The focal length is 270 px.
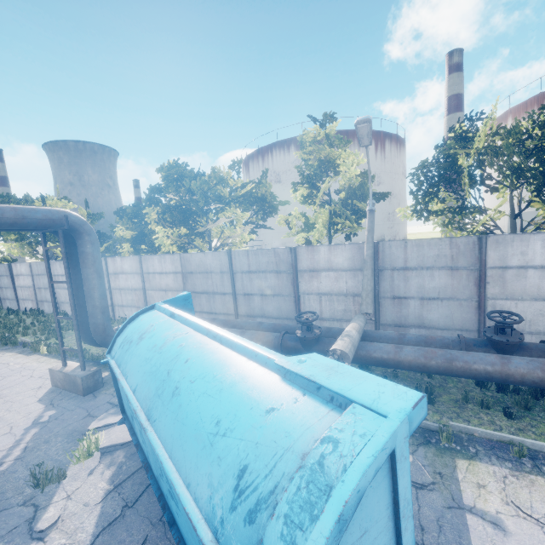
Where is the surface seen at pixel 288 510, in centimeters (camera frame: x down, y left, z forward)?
(137, -9, 156)

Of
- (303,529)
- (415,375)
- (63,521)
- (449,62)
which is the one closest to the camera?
(303,529)

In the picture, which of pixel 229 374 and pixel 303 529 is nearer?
pixel 303 529

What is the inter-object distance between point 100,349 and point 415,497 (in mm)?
11998

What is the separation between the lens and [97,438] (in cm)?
552

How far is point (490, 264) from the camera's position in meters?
7.79

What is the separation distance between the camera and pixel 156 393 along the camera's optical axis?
342 centimetres

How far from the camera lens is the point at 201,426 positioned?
2584 millimetres

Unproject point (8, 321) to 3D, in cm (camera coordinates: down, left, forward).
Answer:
(300, 1622, 1672)

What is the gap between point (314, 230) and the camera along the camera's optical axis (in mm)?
15211

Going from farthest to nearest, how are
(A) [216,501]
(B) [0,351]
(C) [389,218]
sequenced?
(C) [389,218] → (B) [0,351] → (A) [216,501]

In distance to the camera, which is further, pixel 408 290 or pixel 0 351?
pixel 0 351

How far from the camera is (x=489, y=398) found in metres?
5.96

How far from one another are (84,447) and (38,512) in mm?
1121

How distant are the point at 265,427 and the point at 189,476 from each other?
2.79 ft

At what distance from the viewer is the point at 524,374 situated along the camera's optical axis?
5383mm

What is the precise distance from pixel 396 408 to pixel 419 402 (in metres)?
0.19

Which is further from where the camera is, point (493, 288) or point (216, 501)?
point (493, 288)

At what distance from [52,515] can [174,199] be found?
14524 mm

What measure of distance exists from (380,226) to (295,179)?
87.8 feet

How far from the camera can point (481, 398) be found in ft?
19.9

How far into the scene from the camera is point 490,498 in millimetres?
4066

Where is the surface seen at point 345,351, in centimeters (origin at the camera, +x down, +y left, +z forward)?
(161, -149, 556)
